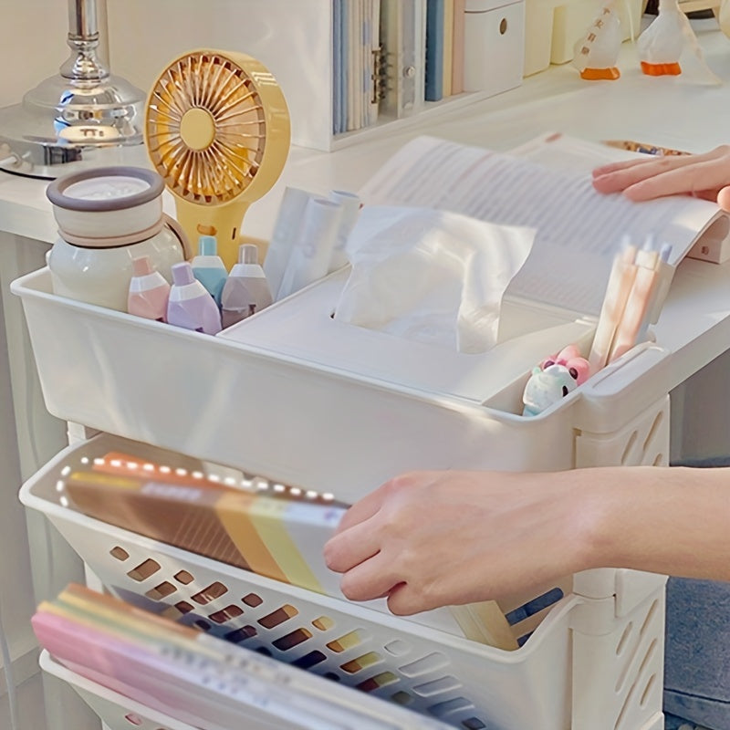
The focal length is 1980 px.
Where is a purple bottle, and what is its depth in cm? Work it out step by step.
Position in the image: (192, 302)
Opposite edges: (172, 265), (208, 334)
Span in the image = √((208 − 172)² + (334 − 265)²) = 78 px
Real span ≈ 5.0 cm
Distance from the camera = focal length × real span / span in the image = 1980 × 5.0 / 78 = 126.9 cm
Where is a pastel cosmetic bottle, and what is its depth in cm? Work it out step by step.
Position in the image: (245, 287)
Opposite edges: (234, 323), (254, 245)
Span in the image = √((254 − 234)² + (323 − 245)²) = 81 px
Real span ≈ 5.3 cm
Distance from the camera = focal length × real span / span in the image = 1980 × 5.3 / 81 = 129.6 cm
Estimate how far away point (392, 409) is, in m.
1.215
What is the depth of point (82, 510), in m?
1.365
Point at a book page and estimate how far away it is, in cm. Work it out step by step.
Position in the image: (540, 208)
Opposite edges: (384, 167), (685, 252)
Span in the image = √((685 − 384)² + (252 − 167)²) = 313 px
Real span ≈ 23.3 cm
Distance from the camera = focal length × real span / span in the image = 1980 × 23.3 / 313 = 147.4 cm
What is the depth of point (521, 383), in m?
1.222
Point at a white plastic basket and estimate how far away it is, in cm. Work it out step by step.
Position in the image: (321, 397)
Opposite edges: (38, 365), (663, 429)
Span in the image = √((663 − 38)² + (429 − 365)²) = 628 px
Real span ≈ 40.1 cm
Distance from the camera = focal length × real span / span in the image = 1980 × 40.1 / 628 = 126.4 cm
